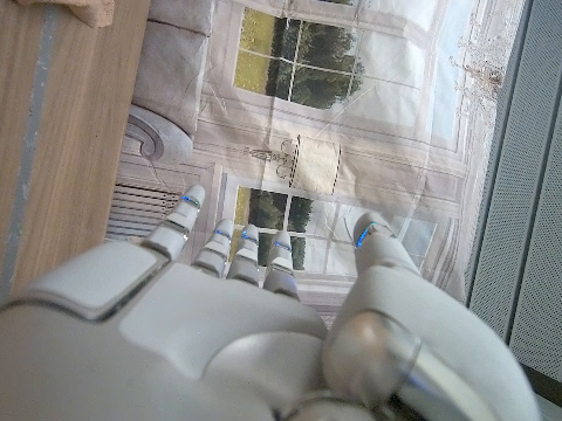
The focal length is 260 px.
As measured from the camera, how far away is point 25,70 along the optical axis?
223 millimetres

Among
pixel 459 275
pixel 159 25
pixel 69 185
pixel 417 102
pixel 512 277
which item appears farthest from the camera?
pixel 512 277

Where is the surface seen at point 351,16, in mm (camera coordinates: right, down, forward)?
(146, -377, 576)

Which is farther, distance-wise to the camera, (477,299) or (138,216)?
(477,299)

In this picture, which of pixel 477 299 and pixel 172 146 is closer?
pixel 172 146

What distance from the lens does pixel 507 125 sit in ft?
4.714

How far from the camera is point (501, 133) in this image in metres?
1.454

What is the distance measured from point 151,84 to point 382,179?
0.548 meters

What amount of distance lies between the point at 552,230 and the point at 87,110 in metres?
1.640

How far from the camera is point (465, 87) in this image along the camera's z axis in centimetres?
68.8

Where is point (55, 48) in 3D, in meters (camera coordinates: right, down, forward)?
(-0.236, -0.157, 0.259)

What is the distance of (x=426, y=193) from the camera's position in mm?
662

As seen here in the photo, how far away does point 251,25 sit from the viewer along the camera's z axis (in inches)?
22.11

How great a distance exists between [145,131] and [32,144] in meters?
0.290

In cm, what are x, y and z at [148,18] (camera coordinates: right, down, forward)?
(-26.7, -35.5, 51.1)

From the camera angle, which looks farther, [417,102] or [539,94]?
[539,94]

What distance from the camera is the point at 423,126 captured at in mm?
636

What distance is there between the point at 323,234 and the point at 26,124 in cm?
56.7

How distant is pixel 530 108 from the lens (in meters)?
1.354

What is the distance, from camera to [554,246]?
116.2 centimetres

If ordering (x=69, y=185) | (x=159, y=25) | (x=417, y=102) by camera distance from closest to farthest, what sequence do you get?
(x=69, y=185) < (x=159, y=25) < (x=417, y=102)

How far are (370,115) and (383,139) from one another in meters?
0.060

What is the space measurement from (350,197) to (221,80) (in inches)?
15.20
